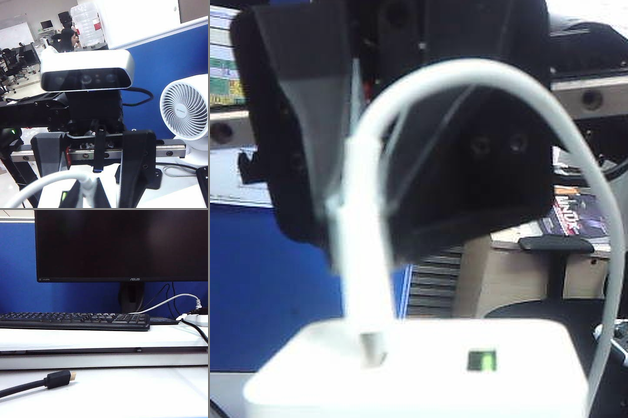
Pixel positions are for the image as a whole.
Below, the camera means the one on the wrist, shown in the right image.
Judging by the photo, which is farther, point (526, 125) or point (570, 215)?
point (570, 215)

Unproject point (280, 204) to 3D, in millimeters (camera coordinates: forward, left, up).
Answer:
(159, 37, 1)

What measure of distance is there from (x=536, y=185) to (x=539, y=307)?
150.0 centimetres

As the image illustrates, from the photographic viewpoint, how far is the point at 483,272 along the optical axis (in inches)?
65.33

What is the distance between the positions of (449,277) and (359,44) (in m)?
1.91

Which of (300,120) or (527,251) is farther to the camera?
(527,251)

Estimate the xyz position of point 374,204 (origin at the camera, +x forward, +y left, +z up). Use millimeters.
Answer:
(84, 6, 1)

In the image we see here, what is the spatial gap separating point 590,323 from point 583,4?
998mm

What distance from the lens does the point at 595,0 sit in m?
1.77

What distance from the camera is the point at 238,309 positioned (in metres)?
0.75

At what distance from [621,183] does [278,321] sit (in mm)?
1544

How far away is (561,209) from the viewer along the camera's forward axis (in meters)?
1.73

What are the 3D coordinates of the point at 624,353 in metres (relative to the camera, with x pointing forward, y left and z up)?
(1.315, -0.496, -0.350)

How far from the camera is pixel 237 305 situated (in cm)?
75.0

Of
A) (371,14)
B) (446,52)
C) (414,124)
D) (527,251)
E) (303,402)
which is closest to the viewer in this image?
(303,402)

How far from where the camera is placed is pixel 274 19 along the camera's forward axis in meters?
0.14

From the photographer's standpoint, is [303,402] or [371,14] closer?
[303,402]

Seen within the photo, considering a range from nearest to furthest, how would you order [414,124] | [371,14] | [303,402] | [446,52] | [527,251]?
[303,402] → [414,124] → [446,52] → [371,14] → [527,251]

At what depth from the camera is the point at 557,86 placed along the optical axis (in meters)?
0.15

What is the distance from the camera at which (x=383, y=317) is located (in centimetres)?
8.0

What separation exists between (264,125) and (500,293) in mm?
1574

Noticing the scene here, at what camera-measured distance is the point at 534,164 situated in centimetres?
14.9

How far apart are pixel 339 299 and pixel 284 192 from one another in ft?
2.04
